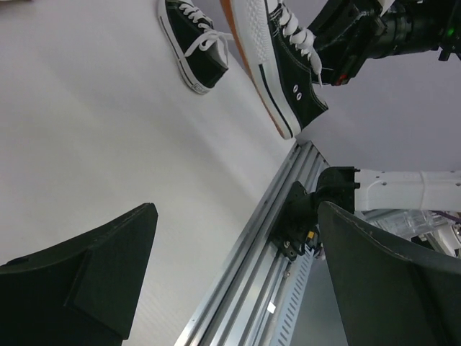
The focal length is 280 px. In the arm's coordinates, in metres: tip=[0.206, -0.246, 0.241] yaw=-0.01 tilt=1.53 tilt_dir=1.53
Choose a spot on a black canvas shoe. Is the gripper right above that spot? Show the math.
Black canvas shoe: at (281, 58)
Where the gripper would land: (95, 292)
Gap right in the picture ≈ 0.048 m
Gap up in the picture ≈ 0.186 m
Picture right, in the arm's axes = (cos(yaw), sin(yaw)) = (cos(-0.01), sin(-0.01)) = (1.000, -0.010)
Picture up, in the arm's axes = (-sin(yaw), cos(yaw)) = (0.010, 1.000)
Move = gap right * picture right + gap up * picture up = 0.048 * (1.000, -0.010) + 0.186 * (0.010, 1.000) = (0.050, 0.186) m
New position = tip + move = (0.206, -0.246) + (0.050, 0.186) = (0.256, -0.060) m
Distance to move = sqrt(0.050^2 + 0.186^2) = 0.193 m
Lined up (within 0.02 m)? 0.193 >= 0.02, so no
